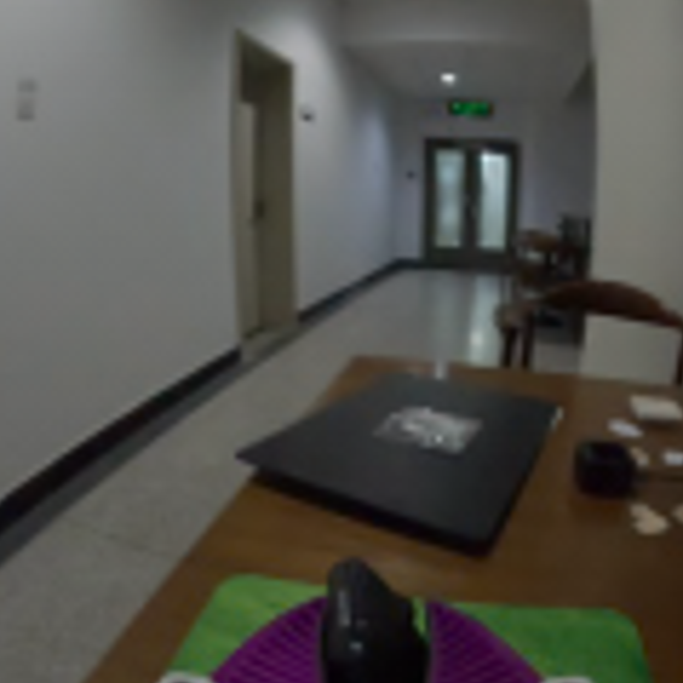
I'm trying to tell which is farther from the camera, the point at column 186, row 123 or the closed black laptop at column 433, row 450. Reply in plain English.
The point at column 186, row 123, by depth.
How far from the camera would you say the green flat mat at column 576, row 651 is? Reply in plain English.
The camera is 0.7 ft from the green flat mat at column 576, row 651.
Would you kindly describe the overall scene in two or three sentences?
The photo shows an indoor corridor with pale walls, a doorway on the left and glass-panelled doors at the far end. In the foreground is a wooden table holding a flat dark object with a light design on top, along with some small items on the right. Wooden chairs stand beyond the table.
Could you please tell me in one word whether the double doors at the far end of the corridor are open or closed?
Closed
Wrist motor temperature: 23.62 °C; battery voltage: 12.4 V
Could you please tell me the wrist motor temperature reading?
The wrist motor temperature is 23.62 °C.
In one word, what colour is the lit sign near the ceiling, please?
Green
